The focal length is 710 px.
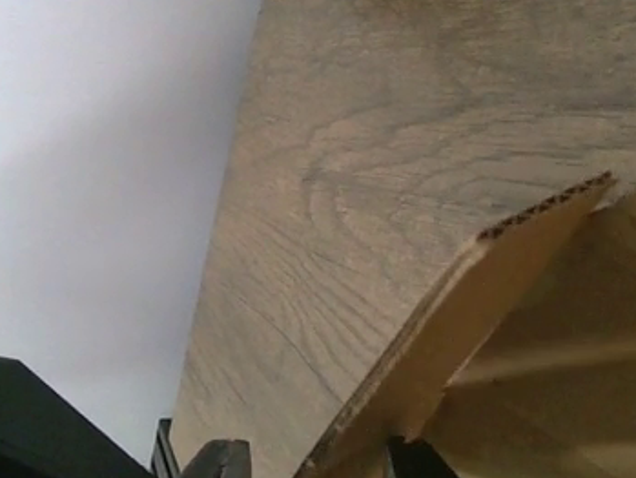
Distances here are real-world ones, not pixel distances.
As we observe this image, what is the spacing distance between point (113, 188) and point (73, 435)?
56.7 centimetres

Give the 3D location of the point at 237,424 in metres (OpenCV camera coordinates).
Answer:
(-0.057, 0.132, 0.509)

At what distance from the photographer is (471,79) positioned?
0.30 metres

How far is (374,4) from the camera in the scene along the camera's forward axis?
15.86 inches

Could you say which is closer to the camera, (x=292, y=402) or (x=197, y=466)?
(x=197, y=466)

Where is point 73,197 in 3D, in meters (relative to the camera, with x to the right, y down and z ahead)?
(-0.235, -0.040, 0.677)

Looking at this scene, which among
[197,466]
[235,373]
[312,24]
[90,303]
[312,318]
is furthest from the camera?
[90,303]

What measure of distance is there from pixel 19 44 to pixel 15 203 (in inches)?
5.73

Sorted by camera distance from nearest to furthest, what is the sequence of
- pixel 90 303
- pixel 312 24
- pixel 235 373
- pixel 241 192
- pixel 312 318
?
pixel 312 318 → pixel 312 24 → pixel 235 373 → pixel 241 192 → pixel 90 303

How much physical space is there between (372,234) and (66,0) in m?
0.44

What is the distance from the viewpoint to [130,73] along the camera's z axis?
26.45 inches

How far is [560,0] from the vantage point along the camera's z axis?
25.5cm

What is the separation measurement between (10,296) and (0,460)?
578 millimetres

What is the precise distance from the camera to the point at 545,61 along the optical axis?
0.843 ft

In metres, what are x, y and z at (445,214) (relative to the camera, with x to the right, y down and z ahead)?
(0.054, -0.011, 0.302)

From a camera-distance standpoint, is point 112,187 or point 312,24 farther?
point 112,187

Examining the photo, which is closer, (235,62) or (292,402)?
(292,402)

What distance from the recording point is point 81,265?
2.271ft

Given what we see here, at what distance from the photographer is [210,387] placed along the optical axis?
1.930 ft

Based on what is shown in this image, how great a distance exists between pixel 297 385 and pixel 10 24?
0.44m

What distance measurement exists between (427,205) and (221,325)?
0.31m

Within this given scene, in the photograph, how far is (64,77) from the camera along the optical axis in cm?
65.2

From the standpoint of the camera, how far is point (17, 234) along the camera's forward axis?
665mm
